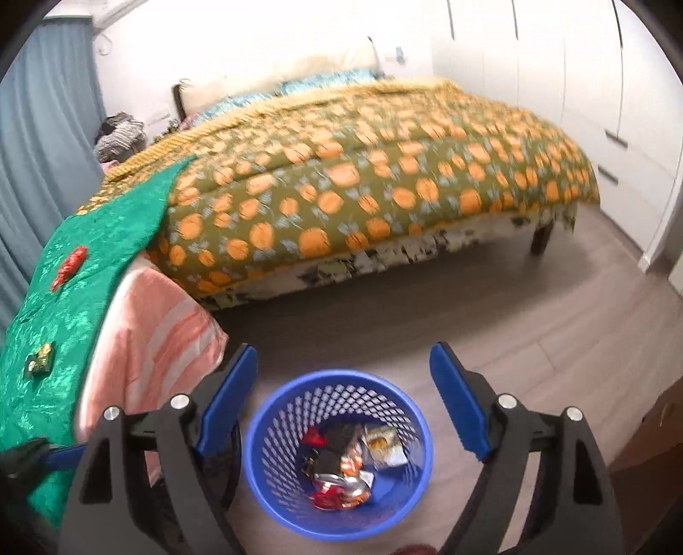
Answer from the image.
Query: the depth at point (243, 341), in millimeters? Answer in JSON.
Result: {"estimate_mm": 733}
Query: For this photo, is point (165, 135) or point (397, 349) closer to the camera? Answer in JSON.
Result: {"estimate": "point (397, 349)"}
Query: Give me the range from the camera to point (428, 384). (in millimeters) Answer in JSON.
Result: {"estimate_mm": 574}
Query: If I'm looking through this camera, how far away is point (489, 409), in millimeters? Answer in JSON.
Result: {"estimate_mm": 69}
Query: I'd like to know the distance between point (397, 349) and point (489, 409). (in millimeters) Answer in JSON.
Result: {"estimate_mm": 606}
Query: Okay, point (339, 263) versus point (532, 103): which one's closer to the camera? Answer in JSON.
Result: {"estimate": "point (339, 263)"}
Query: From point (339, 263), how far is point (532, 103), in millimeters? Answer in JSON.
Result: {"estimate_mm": 1681}
